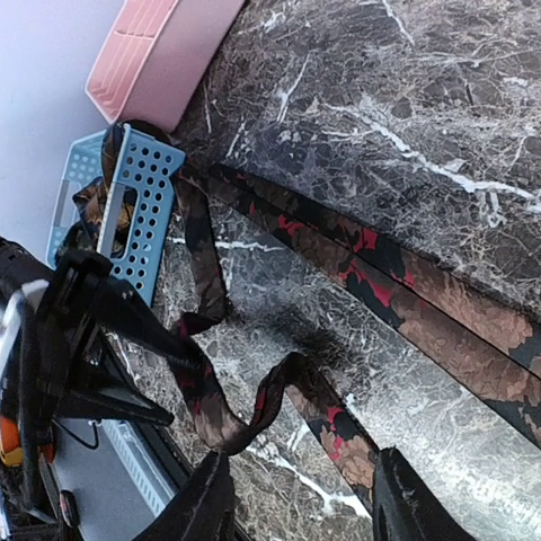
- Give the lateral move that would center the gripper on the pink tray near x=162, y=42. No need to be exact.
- Left: 16 cm
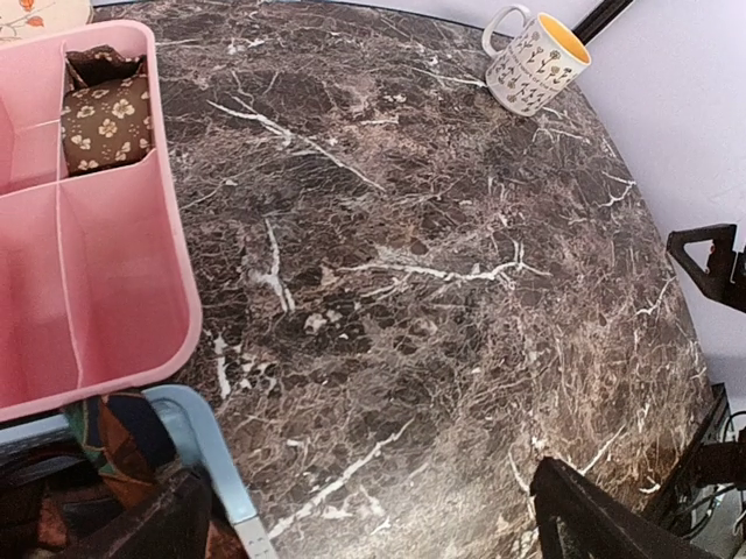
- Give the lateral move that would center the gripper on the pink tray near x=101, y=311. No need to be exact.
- Left: 17 cm
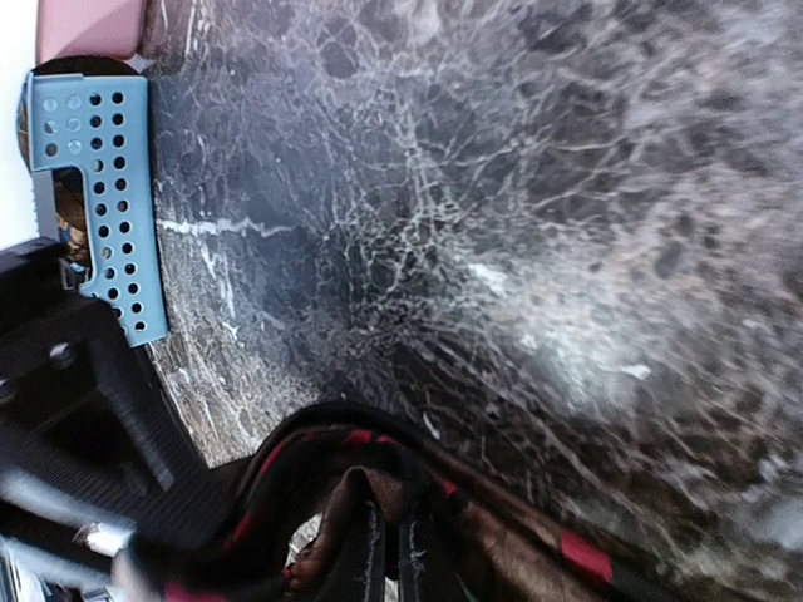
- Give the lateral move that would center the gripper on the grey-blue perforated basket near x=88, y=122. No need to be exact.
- Left: 19 cm
